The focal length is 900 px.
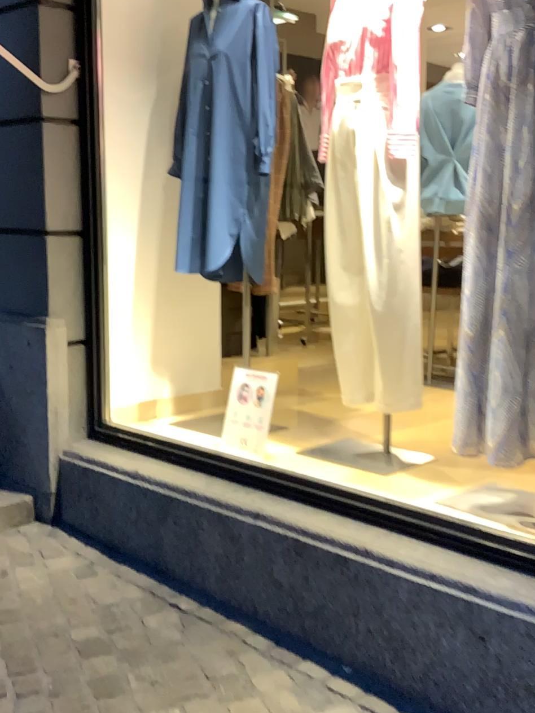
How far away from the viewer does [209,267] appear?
3.39 metres

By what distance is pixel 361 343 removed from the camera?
3.05 metres

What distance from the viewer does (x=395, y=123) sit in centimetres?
279

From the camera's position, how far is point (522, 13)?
2.29 metres

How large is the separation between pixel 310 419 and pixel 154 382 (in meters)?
0.69

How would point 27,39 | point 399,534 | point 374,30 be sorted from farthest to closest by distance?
point 27,39
point 374,30
point 399,534

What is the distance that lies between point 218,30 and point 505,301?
1.61 m

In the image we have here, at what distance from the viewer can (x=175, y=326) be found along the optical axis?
3788 millimetres

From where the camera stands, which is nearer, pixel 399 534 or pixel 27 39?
pixel 399 534

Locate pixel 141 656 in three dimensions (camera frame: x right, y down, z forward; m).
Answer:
(-0.34, 0.80, 2.46)

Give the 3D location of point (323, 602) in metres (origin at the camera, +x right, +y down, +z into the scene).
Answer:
(0.15, 0.67, 2.49)

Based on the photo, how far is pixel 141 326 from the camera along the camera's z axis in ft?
12.1

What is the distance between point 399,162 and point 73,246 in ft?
4.14

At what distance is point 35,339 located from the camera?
3.41 metres

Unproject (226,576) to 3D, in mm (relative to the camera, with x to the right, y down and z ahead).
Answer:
(-124, 666, 2775)

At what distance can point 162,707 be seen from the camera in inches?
87.8

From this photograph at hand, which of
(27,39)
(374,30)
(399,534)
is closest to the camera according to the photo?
(399,534)

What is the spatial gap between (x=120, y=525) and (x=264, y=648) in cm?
81

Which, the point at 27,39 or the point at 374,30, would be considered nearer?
the point at 374,30

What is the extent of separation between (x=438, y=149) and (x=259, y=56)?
1454 millimetres

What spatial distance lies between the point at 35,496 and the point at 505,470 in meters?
1.77

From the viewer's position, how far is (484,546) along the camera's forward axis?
2.28 m
